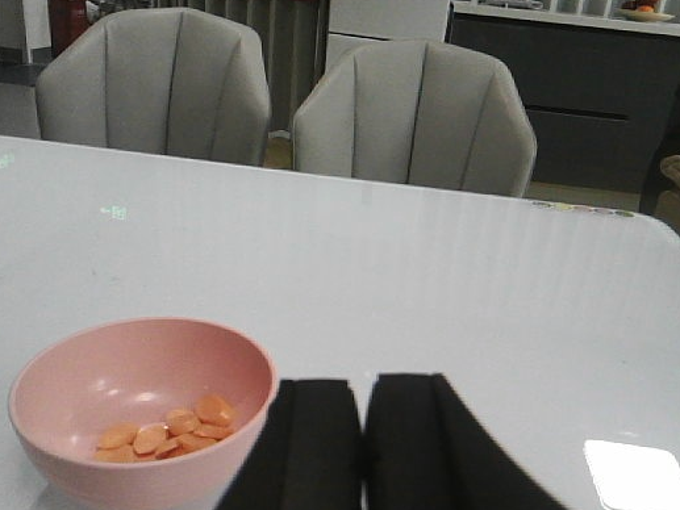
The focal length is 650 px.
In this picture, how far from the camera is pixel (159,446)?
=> 37.5 centimeters
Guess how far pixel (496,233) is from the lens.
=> 77.1 centimeters
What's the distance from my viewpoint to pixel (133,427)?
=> 39.0 centimeters
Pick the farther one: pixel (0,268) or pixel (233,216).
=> Pixel (233,216)
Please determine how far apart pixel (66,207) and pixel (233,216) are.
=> 18.1 centimeters
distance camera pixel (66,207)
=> 72.2 centimeters
